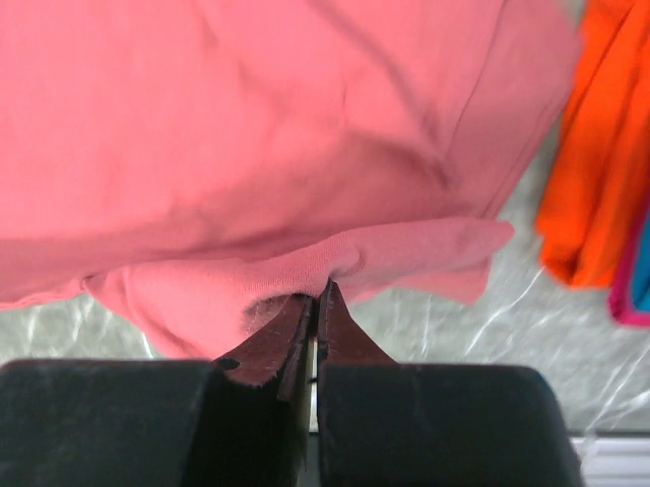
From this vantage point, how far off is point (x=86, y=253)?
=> 25.5 centimeters
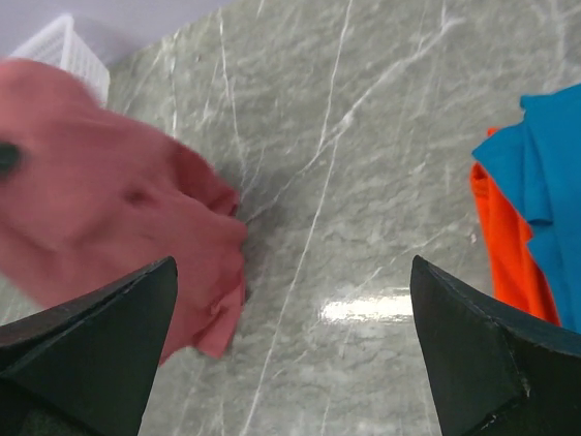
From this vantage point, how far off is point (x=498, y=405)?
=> 7.8 centimeters
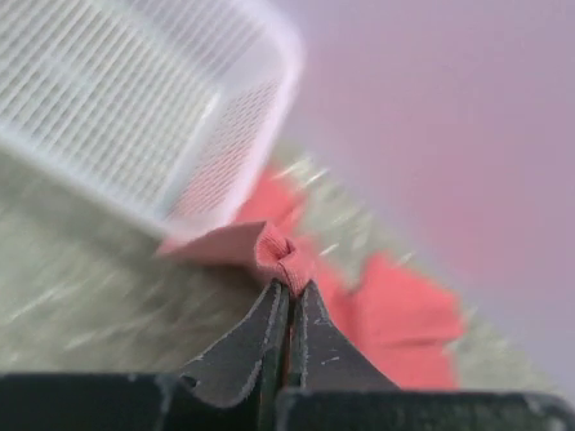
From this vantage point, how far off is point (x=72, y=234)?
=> 45.5 centimeters
